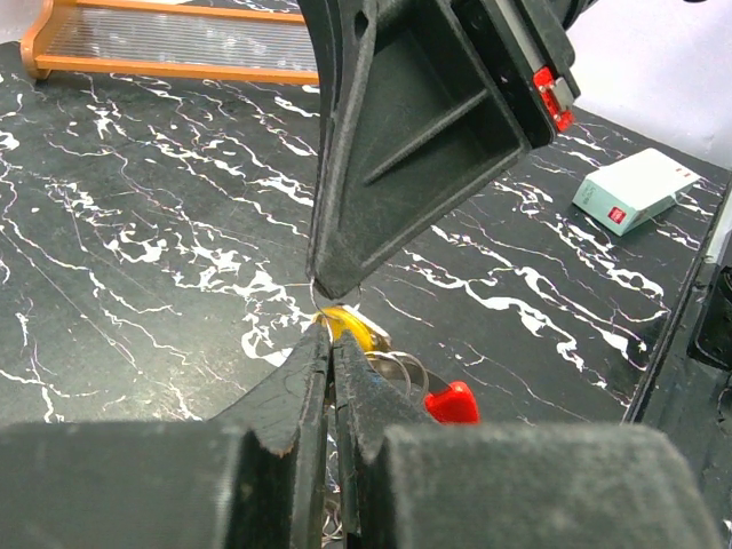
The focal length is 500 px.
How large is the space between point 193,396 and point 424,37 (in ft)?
0.729

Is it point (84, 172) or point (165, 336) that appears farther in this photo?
point (84, 172)

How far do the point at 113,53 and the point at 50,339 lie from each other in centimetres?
38.8

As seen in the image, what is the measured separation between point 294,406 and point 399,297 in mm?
278

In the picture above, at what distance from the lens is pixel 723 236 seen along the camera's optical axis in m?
0.482

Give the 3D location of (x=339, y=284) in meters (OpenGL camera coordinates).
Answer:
(-0.008, -0.003, -0.152)

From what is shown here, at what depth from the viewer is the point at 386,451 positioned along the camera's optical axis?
39 millimetres

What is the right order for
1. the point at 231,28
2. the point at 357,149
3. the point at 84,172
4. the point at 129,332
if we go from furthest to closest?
the point at 231,28 > the point at 84,172 > the point at 129,332 > the point at 357,149

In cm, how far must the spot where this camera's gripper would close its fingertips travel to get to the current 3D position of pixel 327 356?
2.9

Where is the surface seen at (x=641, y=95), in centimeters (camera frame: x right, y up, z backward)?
(34.7, 22.6, -64.1)

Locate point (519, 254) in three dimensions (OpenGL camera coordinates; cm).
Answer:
(12.6, 1.6, -41.4)

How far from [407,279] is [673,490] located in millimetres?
342

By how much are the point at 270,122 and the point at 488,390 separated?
0.336 meters

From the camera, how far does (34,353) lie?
27.8 cm

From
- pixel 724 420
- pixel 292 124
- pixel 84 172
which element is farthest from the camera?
pixel 292 124

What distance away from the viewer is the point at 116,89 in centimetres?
49.5

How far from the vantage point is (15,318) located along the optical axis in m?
0.292

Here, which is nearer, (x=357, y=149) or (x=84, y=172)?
(x=357, y=149)

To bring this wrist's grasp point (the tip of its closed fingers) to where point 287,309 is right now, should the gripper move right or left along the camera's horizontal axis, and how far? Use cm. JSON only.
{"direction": "left", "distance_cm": 4.3}

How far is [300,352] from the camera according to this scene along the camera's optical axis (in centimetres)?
11.5

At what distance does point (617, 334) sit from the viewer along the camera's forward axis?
1.213ft

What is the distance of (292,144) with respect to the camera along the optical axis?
1.554ft

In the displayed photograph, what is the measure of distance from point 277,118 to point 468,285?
0.880ft

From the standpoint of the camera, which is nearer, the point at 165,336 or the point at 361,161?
the point at 361,161

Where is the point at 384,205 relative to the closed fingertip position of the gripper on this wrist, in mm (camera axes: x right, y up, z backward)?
(17, 41, -9)

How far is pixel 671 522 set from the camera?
0.030m

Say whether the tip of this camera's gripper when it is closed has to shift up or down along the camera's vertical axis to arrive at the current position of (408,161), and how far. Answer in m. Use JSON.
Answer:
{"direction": "up", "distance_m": 0.055}
